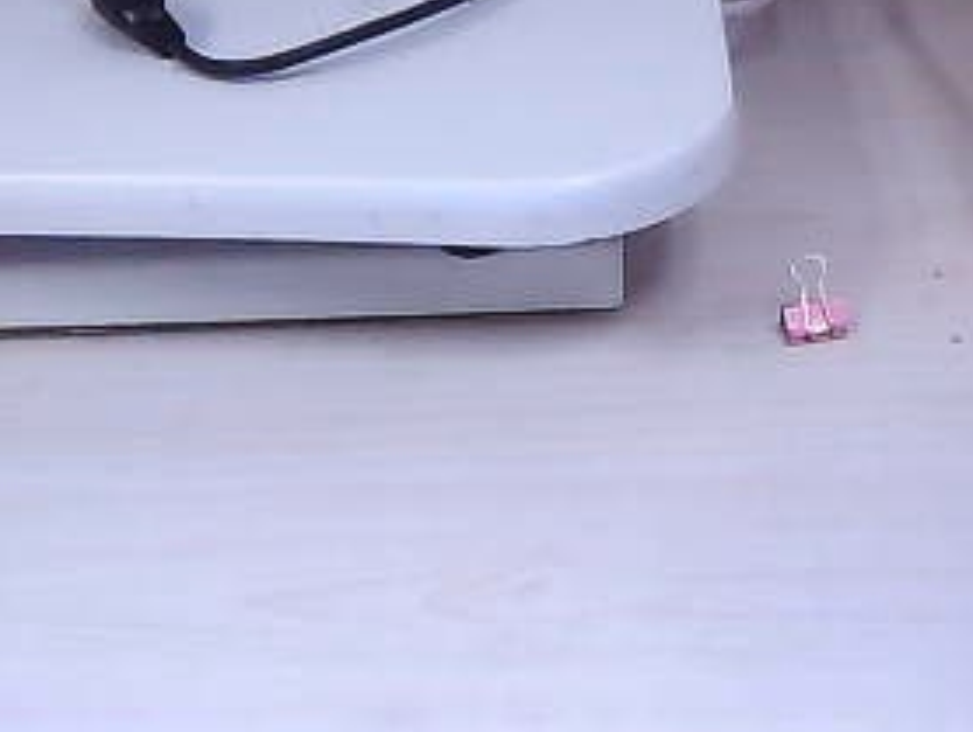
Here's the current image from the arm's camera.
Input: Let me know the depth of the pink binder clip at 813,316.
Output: Roughly 41.3 cm.
